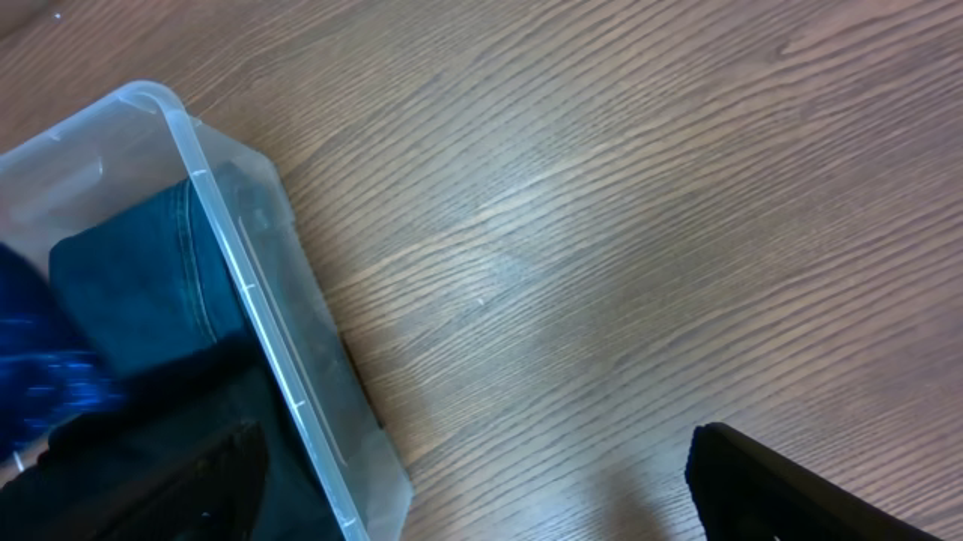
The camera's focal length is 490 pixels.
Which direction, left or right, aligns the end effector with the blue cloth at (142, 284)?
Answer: Left
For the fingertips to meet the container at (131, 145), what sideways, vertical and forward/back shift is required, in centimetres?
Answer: Left: 25.7 centimetres, up: 0.6 centimetres, forward: 28.8 centimetres
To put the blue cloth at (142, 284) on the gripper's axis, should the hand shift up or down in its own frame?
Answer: Down
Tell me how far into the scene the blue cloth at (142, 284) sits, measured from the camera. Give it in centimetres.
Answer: 38.1 centimetres
